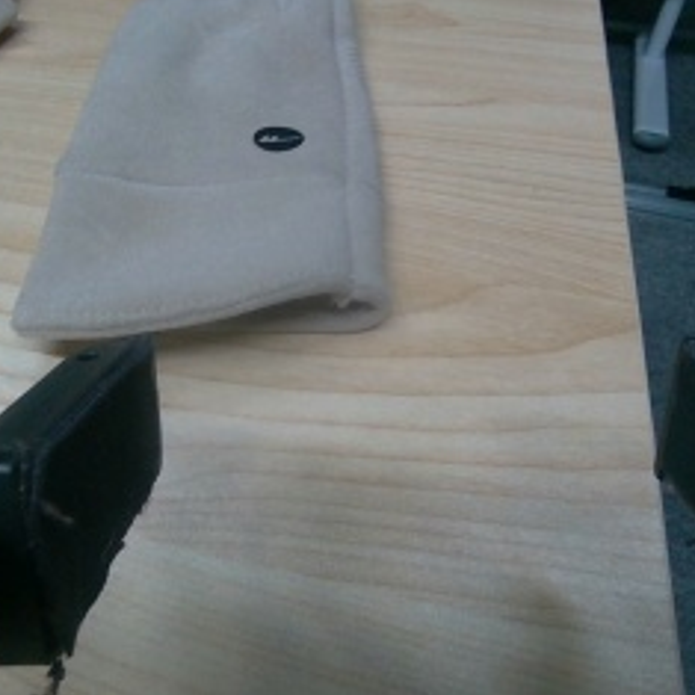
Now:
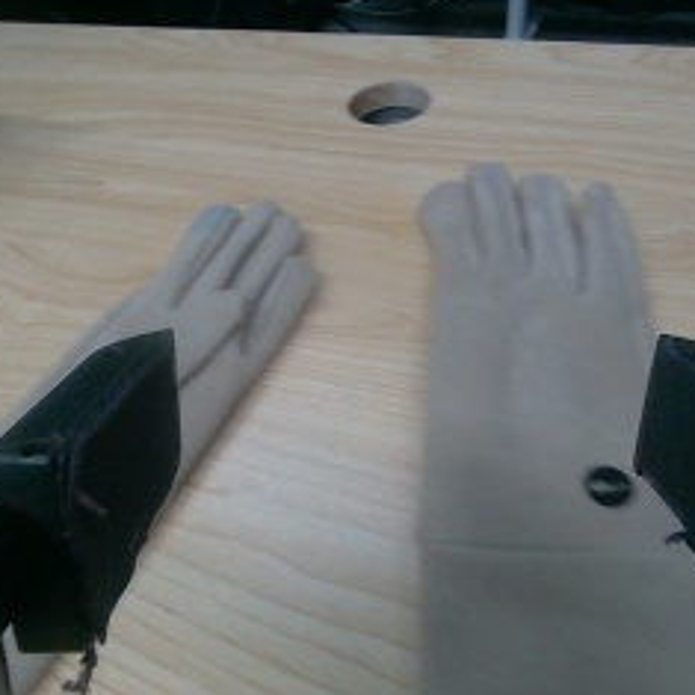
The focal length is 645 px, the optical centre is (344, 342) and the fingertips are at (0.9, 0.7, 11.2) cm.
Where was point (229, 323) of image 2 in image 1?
out of view
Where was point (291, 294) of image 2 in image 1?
out of view
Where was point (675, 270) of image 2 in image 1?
[393, 26]
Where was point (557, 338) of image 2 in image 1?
[253, 42]
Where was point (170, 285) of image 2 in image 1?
out of view
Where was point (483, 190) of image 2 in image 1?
out of view
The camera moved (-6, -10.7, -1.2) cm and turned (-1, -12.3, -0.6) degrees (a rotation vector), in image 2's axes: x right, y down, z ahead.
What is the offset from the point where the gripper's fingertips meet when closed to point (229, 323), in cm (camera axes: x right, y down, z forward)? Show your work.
Same point in image 1: out of view, so can't triangulate
Depth by eye ≈ 25.5 cm
Right of the camera = (x - centre x) * depth / focal length = (229 - 344) * 25.5 / 645 = -4.5 cm
Down from the camera = (y - centre y) * depth / focal length = (323 - 342) * 25.5 / 645 = -0.8 cm
From the fingertips = (right, down, depth) - fingertips = (-4.5, -0.8, 25.5) - (0.9, 0.7, 11.2) = (-5.4, -1.5, 14.3) cm
Between the fingers? no
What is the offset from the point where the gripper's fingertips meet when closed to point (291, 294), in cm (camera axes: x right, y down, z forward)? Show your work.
Same point in image 1: out of view, so can't triangulate
Depth by eye ≈ 27.5 cm
Right of the camera = (x - centre x) * depth / focal length = (291 - 344) * 27.5 / 645 = -2.3 cm
Down from the camera = (y - centre y) * depth / focal length = (294 - 342) * 27.5 / 645 = -2.0 cm
From the fingertips = (right, down, depth) - fingertips = (-2.3, -2.0, 27.5) - (0.9, 0.7, 11.2) = (-3.2, -2.7, 16.3) cm
Between the fingers? no
